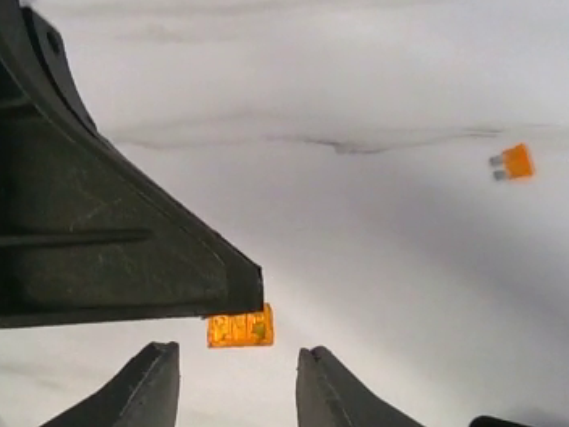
Operator: From where the camera stands, is the spot at pixel (534,264) or the spot at pixel (259,245) closer?
Robot: The spot at pixel (534,264) is in front.
Operator: Would the spot at pixel (21,110) be farther from the viewpoint than the spot at pixel (322,254)? Answer yes or no.
Robot: no
Operator: How far into the scene is the spot at pixel (277,266), counting from the camera?
Robot: I'd say 36.9 cm.
Operator: Please tell me the depth of the spot at pixel (422,385) as seen from the camera.
Robot: Close to 30.6 cm.
Operator: What is the depth value of the spot at pixel (506,160)?
Robot: Roughly 35.0 cm.
